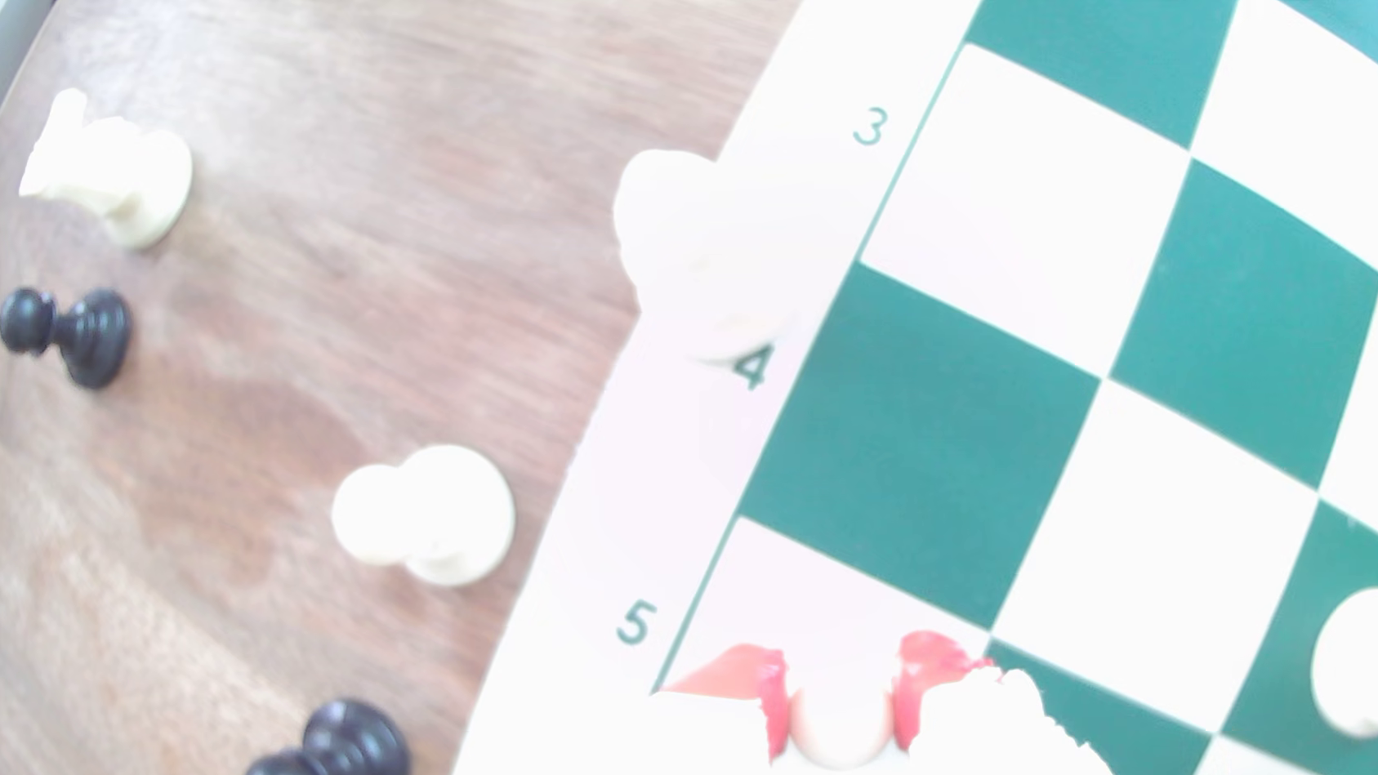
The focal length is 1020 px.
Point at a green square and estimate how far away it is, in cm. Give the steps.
Pixel: (933, 416)
Opposite edges: (794, 386), (1047, 505)
Size in pixels = sqrt((1047 - 794)**2 + (505 - 386)**2) = 280 px
Actual size ~ 3.6 cm
Distance = focal length * actual size / size in pixels = 1020 * 3.6 / 280 = 13.1 cm
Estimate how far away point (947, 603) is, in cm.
12.8
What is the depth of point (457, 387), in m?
0.134
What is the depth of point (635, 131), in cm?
13.4
